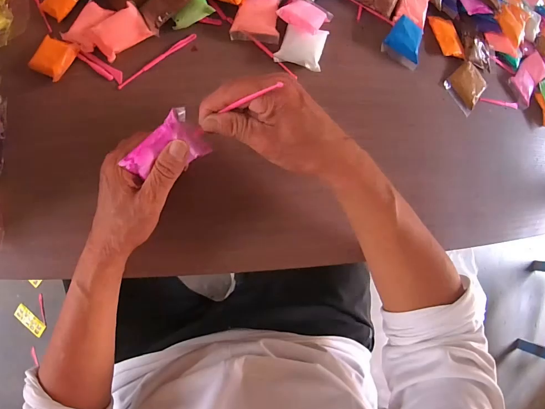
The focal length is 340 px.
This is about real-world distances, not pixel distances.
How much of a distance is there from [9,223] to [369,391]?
49.1cm

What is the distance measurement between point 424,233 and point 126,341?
15.03 inches

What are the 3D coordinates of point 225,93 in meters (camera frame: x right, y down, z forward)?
(-0.034, -0.086, 0.254)

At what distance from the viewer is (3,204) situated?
0.979 feet

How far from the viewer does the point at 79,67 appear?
1.055ft

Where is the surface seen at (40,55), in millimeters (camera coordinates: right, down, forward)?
(-253, -178, 298)

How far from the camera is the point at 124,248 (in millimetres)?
275

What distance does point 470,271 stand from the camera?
783 millimetres

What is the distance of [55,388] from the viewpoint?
24.9cm

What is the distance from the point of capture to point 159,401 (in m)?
0.31

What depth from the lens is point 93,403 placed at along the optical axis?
0.27 metres

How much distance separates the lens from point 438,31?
1.304ft

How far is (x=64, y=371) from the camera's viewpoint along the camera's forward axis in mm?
253

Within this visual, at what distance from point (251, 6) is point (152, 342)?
0.43m

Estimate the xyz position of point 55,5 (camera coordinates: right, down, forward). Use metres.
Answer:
(-0.251, -0.257, 0.308)

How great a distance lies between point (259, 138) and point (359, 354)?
32.6cm
